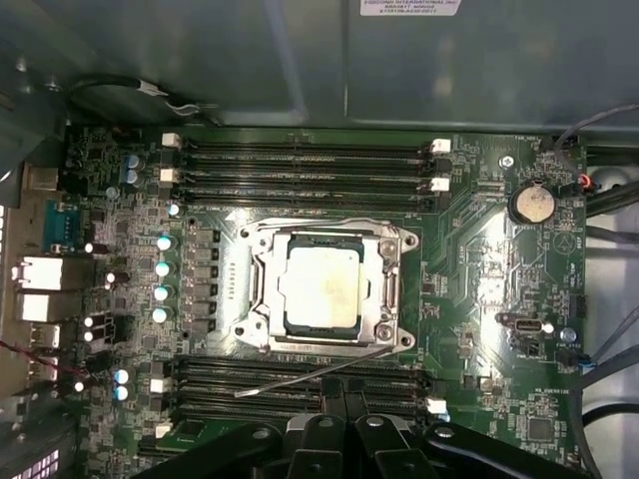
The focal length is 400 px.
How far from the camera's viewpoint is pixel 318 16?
129 millimetres

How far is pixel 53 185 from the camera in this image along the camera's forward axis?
21.2cm

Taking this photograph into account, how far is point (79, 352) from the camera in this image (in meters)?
0.231

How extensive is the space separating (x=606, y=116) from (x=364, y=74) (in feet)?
0.383

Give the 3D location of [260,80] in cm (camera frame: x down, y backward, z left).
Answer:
(-7.5, -18.0, 2.6)

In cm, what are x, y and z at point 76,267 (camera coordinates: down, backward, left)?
(1.3, -21.8, 13.4)

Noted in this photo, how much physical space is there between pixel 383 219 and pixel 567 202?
0.102 m

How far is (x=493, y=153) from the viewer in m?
0.222

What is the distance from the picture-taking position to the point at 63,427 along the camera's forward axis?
223 millimetres

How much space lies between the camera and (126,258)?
0.233 m

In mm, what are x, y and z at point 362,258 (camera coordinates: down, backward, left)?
(8, -219, -25)

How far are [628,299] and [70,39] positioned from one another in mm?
307

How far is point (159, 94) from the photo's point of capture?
0.644ft

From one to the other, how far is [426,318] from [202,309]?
126mm

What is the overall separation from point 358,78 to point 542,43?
69mm

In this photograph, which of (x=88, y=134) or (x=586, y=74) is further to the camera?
(x=88, y=134)

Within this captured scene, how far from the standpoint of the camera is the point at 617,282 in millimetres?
227

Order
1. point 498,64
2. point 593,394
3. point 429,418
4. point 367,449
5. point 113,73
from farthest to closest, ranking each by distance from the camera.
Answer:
point 593,394 → point 429,418 → point 113,73 → point 498,64 → point 367,449

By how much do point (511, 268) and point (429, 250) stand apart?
0.151ft

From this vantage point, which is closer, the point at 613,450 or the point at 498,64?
the point at 498,64

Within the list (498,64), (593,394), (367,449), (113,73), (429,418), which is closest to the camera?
(367,449)

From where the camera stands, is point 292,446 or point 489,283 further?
point 489,283

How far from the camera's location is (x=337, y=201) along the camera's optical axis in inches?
8.80
